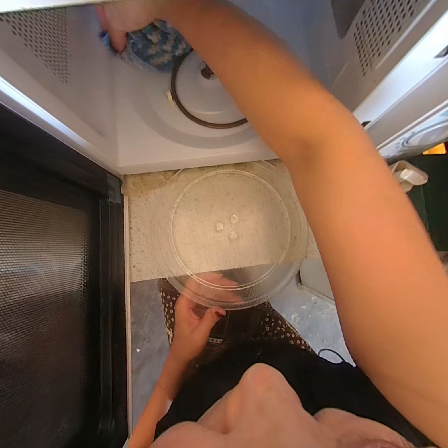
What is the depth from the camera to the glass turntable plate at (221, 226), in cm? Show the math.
Edges: (153, 234), (308, 234)
Real size parallel to the image plane ≈ 24.9 cm
Size in pixels = 308 - 153 = 155 px
Focal length ≈ 190 px
Distance = focal length · real size / size in pixels = 190 · 24.9 / 155 = 30.5 cm
